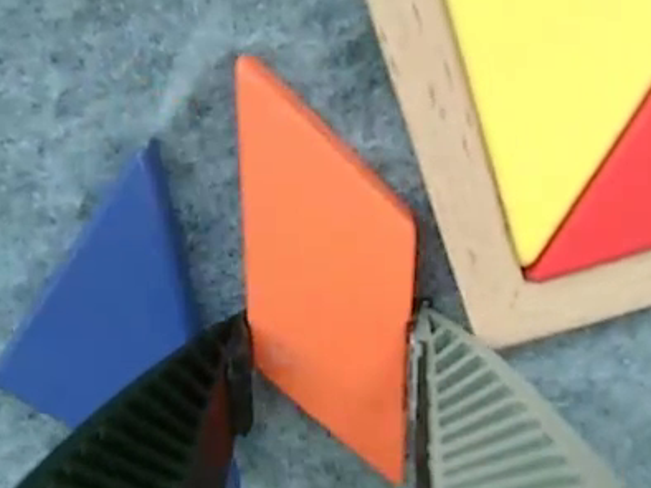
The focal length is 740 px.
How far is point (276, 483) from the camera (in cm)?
13.6
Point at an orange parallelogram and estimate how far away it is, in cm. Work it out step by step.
Pixel: (327, 232)
Edge pixels: (244, 273), (413, 264)
Size in pixels = sqrt((413 - 244)^2 + (273 - 264)^2) = 169 px
True size: about 2.6 cm
Distance = focal length * true size / size in pixels = 740 * 2.6 / 169 = 11.4 cm
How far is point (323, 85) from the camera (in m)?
0.107
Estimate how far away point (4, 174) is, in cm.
11.4
